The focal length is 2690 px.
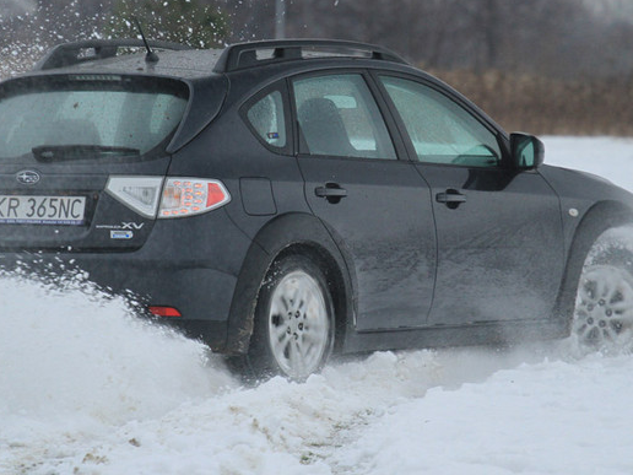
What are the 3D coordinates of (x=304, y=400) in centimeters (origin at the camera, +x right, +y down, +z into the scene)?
(-5, 66, 1091)

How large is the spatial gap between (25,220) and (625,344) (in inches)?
204

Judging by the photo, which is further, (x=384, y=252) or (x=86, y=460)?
(x=384, y=252)

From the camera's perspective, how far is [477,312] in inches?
535

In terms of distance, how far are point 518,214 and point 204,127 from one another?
131 inches

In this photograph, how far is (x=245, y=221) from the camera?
10.9 m

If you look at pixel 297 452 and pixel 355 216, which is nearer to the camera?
pixel 297 452

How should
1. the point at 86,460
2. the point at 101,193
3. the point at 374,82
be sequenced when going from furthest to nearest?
1. the point at 374,82
2. the point at 101,193
3. the point at 86,460

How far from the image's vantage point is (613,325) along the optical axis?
15.1 meters

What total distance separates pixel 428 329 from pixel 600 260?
2088mm

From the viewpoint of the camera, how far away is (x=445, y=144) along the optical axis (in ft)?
44.2

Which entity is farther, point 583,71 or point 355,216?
point 583,71

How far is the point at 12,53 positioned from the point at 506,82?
33976 mm

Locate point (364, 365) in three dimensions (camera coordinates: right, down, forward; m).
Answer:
(0.24, 0.63, 13.28)

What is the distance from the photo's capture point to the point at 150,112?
11.0m

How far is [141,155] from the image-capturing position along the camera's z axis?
35.1 ft

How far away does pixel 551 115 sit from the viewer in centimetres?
5977

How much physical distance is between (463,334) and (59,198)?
10.9ft

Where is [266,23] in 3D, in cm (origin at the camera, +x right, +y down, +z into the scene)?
(-137, -590, 7430)

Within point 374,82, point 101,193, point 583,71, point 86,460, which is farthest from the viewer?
point 583,71

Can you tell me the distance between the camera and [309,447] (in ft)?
32.2

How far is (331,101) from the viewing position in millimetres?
12462

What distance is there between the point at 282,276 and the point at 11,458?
2411 millimetres
